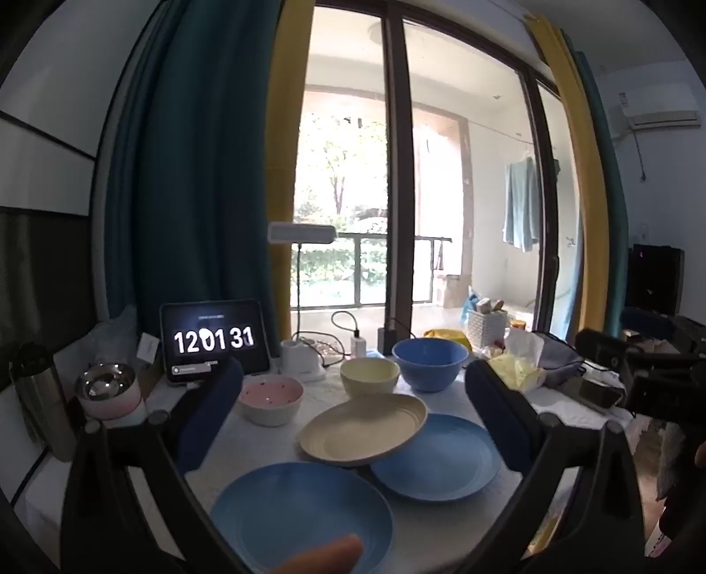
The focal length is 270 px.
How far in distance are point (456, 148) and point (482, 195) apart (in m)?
0.526

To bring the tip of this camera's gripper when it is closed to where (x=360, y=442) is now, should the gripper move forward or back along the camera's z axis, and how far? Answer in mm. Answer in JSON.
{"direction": "forward", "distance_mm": 245}

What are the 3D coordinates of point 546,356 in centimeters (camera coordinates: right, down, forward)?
(50.7, 18.5, 54.7)

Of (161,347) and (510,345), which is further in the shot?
(510,345)

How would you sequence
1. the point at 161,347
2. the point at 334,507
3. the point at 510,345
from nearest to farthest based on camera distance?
the point at 334,507 < the point at 161,347 < the point at 510,345

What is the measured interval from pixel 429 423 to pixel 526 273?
2464 mm

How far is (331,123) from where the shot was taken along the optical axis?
191.9cm

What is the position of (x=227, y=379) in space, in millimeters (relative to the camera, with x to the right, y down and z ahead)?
(-46, 35, 90)

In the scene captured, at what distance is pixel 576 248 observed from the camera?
1013 millimetres

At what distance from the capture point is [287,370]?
599 millimetres

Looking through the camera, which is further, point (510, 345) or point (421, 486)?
point (510, 345)

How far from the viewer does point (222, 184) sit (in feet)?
1.783

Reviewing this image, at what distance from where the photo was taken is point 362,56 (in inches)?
68.42

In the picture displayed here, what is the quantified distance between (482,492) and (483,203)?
2.633m

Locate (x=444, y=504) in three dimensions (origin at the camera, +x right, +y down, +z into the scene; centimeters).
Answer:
(11.4, 26.7, 23.4)

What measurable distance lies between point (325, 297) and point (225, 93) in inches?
75.25

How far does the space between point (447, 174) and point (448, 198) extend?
23.4 centimetres

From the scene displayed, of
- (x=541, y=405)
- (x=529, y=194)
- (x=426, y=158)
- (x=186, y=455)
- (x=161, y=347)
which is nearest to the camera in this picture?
(x=186, y=455)

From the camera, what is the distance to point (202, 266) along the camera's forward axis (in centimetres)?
57.5

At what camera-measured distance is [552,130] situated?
1484 millimetres

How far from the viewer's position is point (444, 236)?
242.0 cm

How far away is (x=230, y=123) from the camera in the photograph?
1.656 feet

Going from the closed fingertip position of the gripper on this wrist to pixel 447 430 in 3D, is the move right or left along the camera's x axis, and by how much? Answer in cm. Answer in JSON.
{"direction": "right", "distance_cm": 16.0}

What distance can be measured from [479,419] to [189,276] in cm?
68.5

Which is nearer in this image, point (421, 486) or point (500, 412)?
point (500, 412)

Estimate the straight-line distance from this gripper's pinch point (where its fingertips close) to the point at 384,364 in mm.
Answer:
448

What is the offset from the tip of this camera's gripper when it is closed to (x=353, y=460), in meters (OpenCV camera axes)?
(0.004, 0.173, 0.142)
